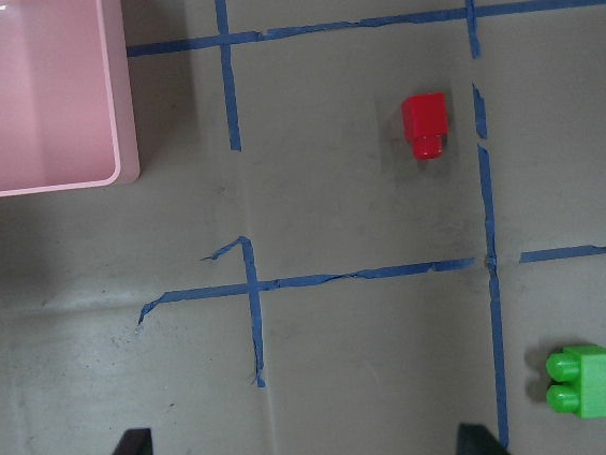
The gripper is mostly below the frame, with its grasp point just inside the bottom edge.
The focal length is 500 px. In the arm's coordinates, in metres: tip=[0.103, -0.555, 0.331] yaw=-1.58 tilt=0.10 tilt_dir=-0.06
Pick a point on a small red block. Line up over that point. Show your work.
Small red block: pixel (426, 128)
Going straight down, the gripper lands at: (277, 310)
Gap right in the picture ≈ 0.136 m
Gap up in the picture ≈ 0.166 m
Picture right, in the arm's axes = (cos(yaw), sin(yaw)) = (cos(-1.58), sin(-1.58)) = (-0.009, -1.000)
Picture up, in the arm's axes = (-sin(yaw), cos(yaw)) = (1.000, -0.009)
Move = gap right · picture right + gap up · picture up = 0.136 · (-0.009, -1.000) + 0.166 · (1.000, -0.009) = (0.165, -0.137) m
Goal = tip + move = (0.103, -0.555) + (0.165, -0.137) = (0.268, -0.692) m
Length of the move = √(0.165² + (-0.137)²) = 0.214 m
Lined up to begin with (within 0.02 m)? 0.214 ≥ 0.02, so no
